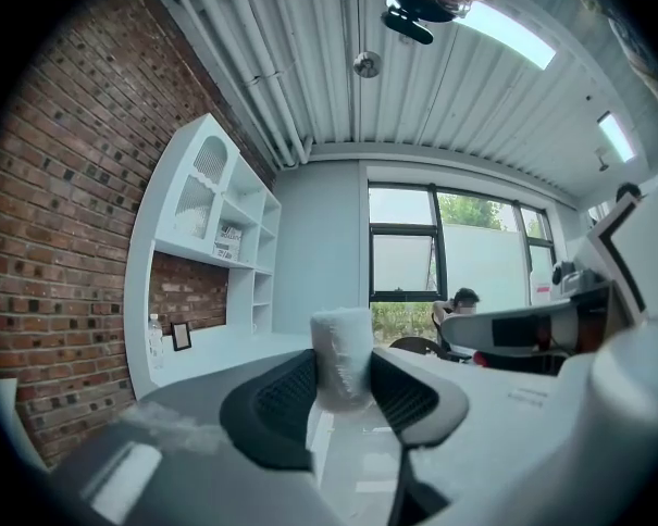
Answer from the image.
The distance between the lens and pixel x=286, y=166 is 1.74 m.
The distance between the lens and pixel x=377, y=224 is 1.88 m.
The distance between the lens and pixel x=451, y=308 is 1.30 m.
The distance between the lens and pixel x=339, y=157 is 1.76 m.
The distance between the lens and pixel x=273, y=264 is 1.36 m.
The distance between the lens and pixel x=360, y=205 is 1.68 m.
